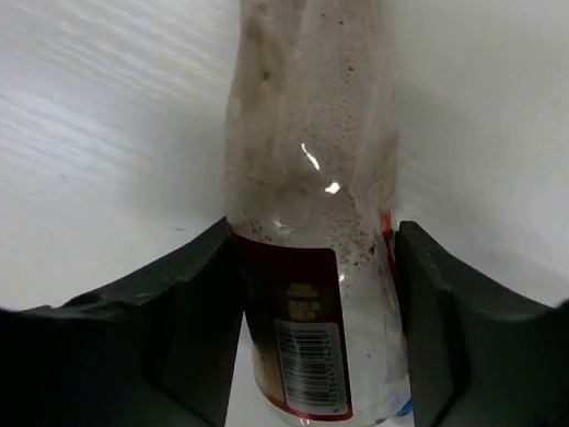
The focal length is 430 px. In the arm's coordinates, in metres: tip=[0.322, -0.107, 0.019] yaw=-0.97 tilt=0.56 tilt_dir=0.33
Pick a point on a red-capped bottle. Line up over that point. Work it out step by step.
Red-capped bottle: pixel (312, 136)
Going straight down, the gripper lands at: (325, 226)
Error right in the picture ≈ -0.007 m
Error up in the picture ≈ 0.040 m
Picture right, in the arm's axes = (cos(yaw), sin(yaw)) = (cos(-0.97), sin(-0.97)) = (0.565, -0.825)
Picture up, in the arm's axes = (-sin(yaw), cos(yaw)) = (0.825, 0.565)
Move = error right × picture right + error up × picture up = -0.007 × (0.565, -0.825) + 0.040 × (0.825, 0.565) = (0.029, 0.028) m
Target = tip + move = (0.322, -0.107) + (0.029, 0.028) = (0.351, -0.079) m
Length of the move = √(0.029² + 0.028²) = 0.040 m
Already lined up (within 0.02 m)? 0.040 ≥ 0.02, so no
